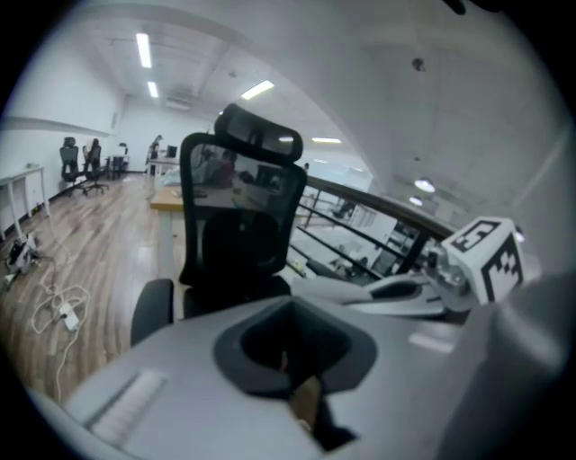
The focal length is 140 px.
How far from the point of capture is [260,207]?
528mm

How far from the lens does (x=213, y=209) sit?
0.418m

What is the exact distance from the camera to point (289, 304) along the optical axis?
3.77 inches

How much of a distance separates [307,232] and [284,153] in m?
0.630

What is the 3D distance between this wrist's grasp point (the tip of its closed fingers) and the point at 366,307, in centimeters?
7.4

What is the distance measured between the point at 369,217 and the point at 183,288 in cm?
542.9

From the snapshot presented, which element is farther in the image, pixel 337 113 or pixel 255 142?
pixel 337 113

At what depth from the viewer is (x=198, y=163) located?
358 mm

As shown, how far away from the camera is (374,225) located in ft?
15.221

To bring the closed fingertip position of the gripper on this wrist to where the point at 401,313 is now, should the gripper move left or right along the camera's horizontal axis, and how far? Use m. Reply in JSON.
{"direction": "right", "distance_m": 0.092}

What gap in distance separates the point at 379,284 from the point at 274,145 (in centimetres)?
56.6

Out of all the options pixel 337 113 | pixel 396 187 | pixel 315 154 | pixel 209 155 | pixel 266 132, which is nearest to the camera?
pixel 209 155

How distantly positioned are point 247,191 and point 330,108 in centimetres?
218.3

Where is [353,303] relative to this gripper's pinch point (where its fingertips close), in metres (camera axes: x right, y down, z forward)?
(0.063, 0.029, 0.022)

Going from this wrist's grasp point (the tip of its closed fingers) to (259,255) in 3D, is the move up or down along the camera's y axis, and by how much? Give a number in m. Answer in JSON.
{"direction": "down", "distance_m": 0.059}

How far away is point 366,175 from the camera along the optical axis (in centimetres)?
428.1

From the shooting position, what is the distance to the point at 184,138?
30.9 cm

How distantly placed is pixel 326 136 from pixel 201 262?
221.23 inches

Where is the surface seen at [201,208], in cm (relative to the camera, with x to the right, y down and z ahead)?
(-28.8, -6.9, 39.2)

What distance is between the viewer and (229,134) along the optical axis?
0.376m

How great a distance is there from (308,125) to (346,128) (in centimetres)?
270.3

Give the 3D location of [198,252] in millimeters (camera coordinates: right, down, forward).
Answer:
(-312, 76, 408)

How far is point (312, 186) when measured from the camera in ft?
3.117

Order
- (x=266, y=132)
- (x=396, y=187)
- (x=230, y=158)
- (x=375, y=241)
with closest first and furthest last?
1. (x=230, y=158)
2. (x=266, y=132)
3. (x=375, y=241)
4. (x=396, y=187)

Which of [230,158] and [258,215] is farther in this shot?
[258,215]

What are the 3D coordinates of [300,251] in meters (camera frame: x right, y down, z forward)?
(0.087, 0.174, 1.091)

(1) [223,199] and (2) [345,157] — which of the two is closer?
(1) [223,199]
